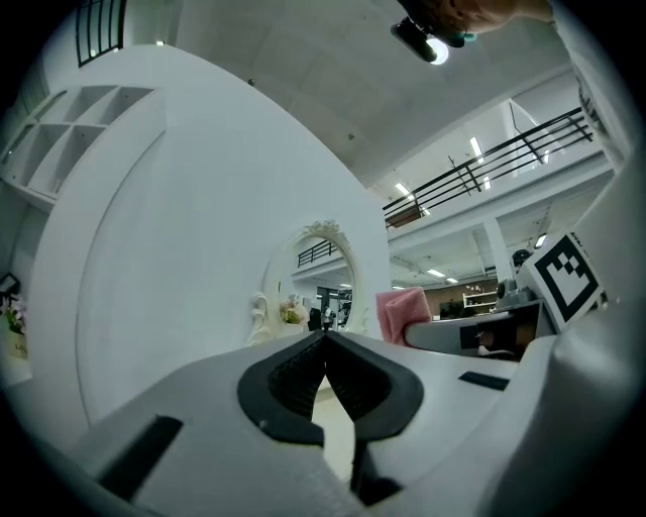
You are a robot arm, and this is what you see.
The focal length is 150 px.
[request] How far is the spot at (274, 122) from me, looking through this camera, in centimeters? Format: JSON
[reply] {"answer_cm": 102}
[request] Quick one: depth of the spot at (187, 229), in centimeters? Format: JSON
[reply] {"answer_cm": 51}
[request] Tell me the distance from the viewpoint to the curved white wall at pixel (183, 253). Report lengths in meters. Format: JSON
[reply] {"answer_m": 0.48}
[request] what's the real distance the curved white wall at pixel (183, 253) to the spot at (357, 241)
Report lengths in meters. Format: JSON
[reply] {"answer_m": 1.01}
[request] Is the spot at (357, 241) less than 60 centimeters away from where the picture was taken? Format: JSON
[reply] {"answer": false}
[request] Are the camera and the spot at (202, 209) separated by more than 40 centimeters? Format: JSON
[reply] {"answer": true}
